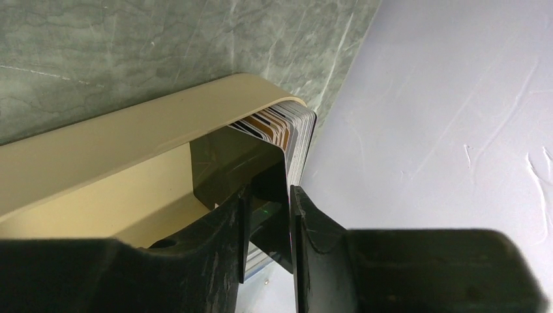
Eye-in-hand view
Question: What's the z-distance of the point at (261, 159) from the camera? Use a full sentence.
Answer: From where the picture was taken, the point at (261, 159) is about 14.9 cm away.

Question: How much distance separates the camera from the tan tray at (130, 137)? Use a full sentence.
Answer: As far as I can tell, the tan tray at (130, 137) is 12.3 cm from the camera.

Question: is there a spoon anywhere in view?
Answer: no, no spoon in view

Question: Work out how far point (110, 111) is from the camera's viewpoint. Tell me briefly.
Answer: Point (110, 111) is at a depth of 13.7 cm.

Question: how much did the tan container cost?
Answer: there's no way to tell its price from the photo.

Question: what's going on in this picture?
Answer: a black gripper reaches toward a tan container holding a row of thin, card-like pieces, with a scuffed grey surface on one side and a pale wall-like surface on the other.

